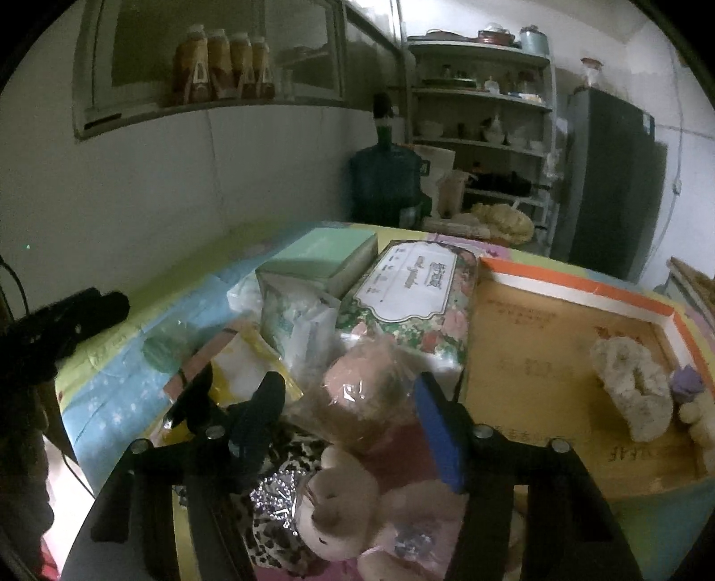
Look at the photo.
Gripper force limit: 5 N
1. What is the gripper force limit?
5 N
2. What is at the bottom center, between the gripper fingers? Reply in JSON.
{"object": "plush toy"}
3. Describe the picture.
A robot gripper is over a cluttered table with a plush toy, plastic bags and boxes, with a shelf of dishes and a dark fridge in the background.
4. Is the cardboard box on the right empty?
No, there are some soft-looking items in it.
5. I'm wondering how far the point at 411,299 is from the spot at pixel 426,274. Give it in millimetres.
32 millimeters
